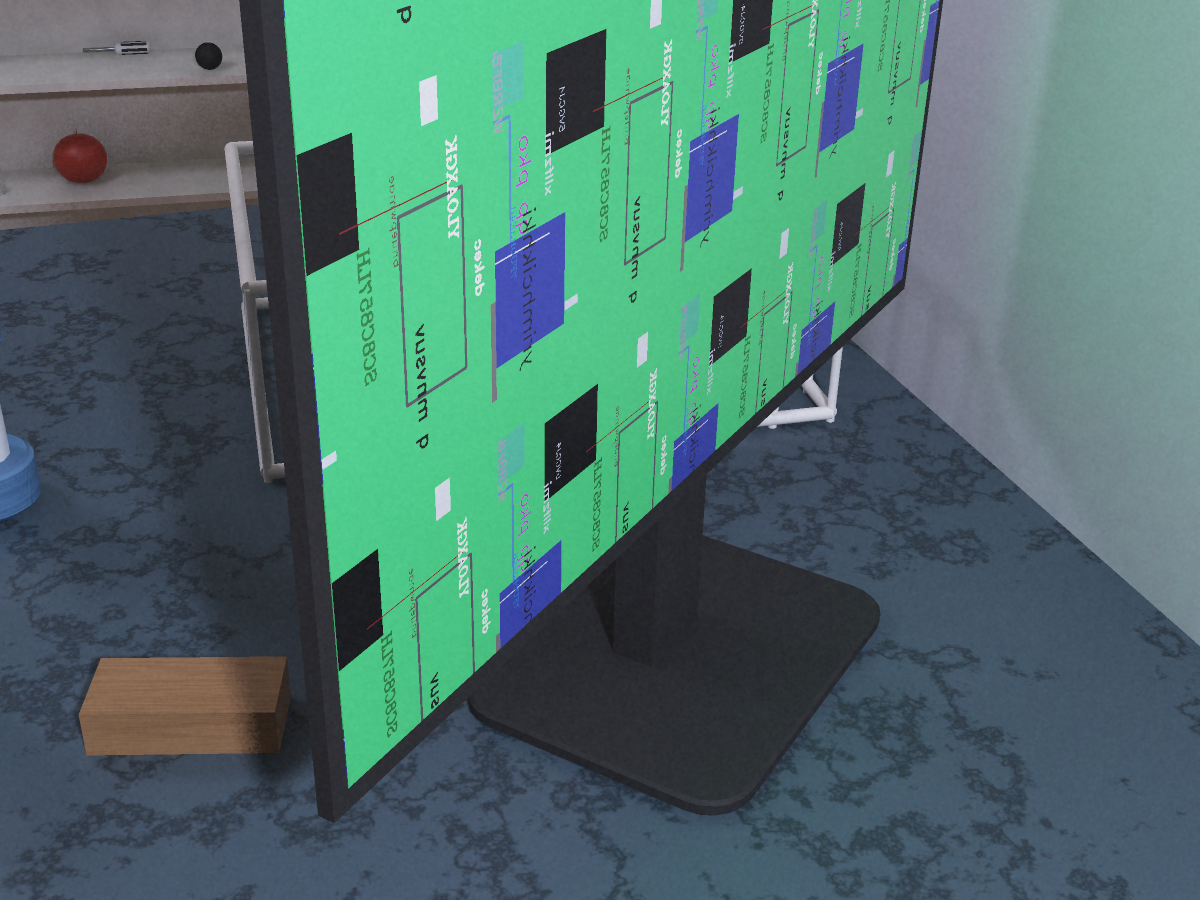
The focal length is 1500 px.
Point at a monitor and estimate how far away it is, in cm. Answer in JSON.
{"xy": [568, 358], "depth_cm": 63.1}
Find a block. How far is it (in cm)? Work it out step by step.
Location: (186, 706)
Edge pixels: (81, 707), (288, 704)
Apparent size = sqrt((288 - 81)^2 + (707 - 704)^2) = 207 px
True size ≈ 10.4 cm
Depth = focal length * true size / apparent size = 1500 * 10.4 / 207 = 75.4 cm
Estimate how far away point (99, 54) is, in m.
2.309
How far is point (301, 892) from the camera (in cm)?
70.1
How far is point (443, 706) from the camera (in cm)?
62.1
